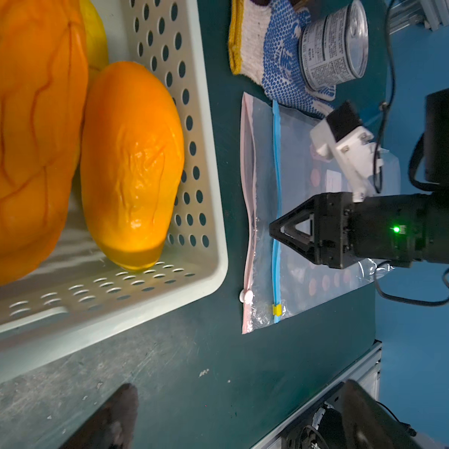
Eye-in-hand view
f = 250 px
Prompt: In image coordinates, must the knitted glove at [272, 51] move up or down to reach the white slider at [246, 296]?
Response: Down.

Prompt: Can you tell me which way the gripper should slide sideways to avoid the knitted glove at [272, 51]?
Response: Left.

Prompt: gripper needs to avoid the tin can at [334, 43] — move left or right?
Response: Left.

